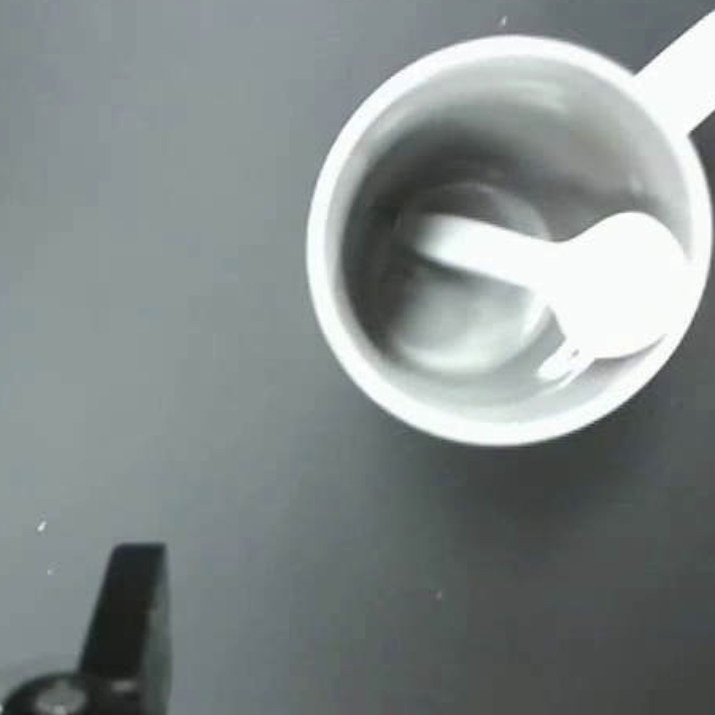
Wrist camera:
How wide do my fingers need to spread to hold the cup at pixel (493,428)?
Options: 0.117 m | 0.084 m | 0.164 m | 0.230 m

0.084 m

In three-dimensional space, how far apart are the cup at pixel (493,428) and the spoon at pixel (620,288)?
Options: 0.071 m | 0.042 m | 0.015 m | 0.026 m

0.042 m

